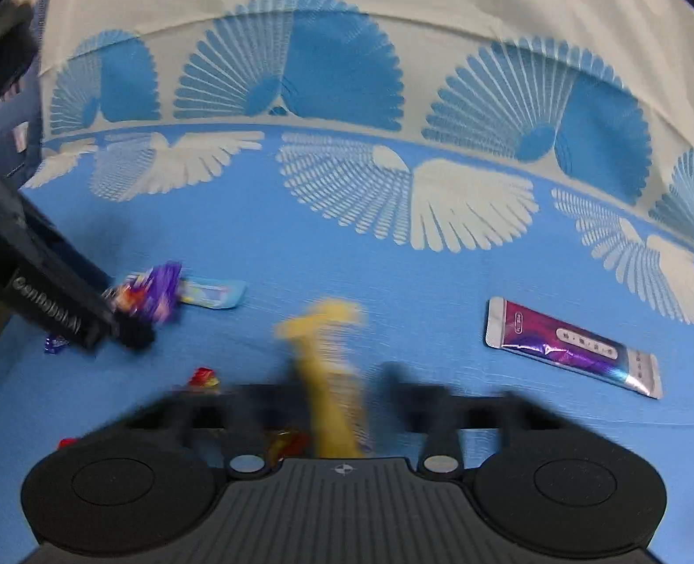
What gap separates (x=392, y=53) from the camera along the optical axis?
26.7 centimetres

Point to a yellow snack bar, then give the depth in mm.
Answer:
(326, 375), 123 mm

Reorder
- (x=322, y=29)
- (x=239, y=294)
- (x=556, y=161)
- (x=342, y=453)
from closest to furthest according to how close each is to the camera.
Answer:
(x=342, y=453)
(x=239, y=294)
(x=322, y=29)
(x=556, y=161)

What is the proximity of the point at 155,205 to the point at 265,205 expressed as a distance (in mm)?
109

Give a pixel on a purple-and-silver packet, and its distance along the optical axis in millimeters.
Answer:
(572,347), 165 millimeters

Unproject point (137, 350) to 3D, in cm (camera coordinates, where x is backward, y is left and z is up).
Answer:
(-15.5, 11.7, -3.8)

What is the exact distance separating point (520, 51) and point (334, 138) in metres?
0.22

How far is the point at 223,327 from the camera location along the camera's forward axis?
0.564 feet

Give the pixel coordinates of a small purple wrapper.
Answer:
[56, 344]

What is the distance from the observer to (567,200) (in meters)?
0.28

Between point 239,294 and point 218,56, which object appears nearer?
point 239,294

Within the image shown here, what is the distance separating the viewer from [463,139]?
11.84 inches

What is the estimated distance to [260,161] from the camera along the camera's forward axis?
301 mm

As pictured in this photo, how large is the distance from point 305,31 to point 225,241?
23.6 centimetres

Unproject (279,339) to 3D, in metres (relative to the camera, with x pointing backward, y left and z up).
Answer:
(-0.169, 0.036, -0.030)

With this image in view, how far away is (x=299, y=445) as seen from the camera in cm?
10.8

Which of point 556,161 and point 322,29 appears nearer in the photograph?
point 322,29

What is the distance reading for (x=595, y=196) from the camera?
28.5cm

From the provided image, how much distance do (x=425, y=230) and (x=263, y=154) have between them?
18.1 centimetres

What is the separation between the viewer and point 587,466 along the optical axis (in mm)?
45
